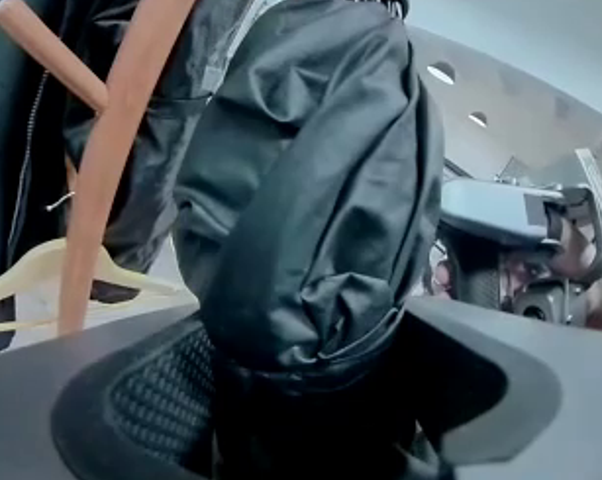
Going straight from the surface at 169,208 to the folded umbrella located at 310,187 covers 28 centimeters.
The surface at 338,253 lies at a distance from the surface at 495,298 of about 18 centimeters.
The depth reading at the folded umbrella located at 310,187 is 8 centimeters.
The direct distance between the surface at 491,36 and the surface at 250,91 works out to 431 centimeters.
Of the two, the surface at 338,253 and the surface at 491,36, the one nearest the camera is the surface at 338,253.
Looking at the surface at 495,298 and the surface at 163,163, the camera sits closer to the surface at 495,298.
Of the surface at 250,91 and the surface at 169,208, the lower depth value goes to the surface at 250,91.
